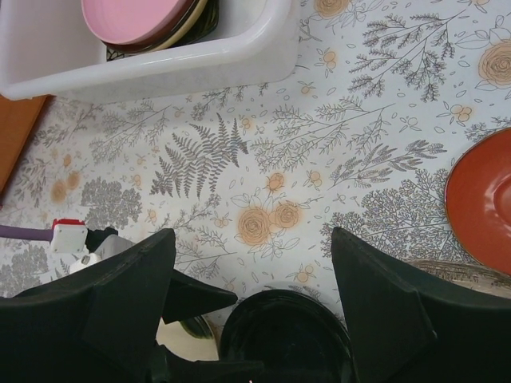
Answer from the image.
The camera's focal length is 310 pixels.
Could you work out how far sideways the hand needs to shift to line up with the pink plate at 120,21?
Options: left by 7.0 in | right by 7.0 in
left by 7.0 in
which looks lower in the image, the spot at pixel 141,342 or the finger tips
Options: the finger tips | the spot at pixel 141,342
the spot at pixel 141,342
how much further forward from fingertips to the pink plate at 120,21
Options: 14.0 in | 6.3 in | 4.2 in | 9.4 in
14.0 in
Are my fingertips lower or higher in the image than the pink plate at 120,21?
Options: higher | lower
lower
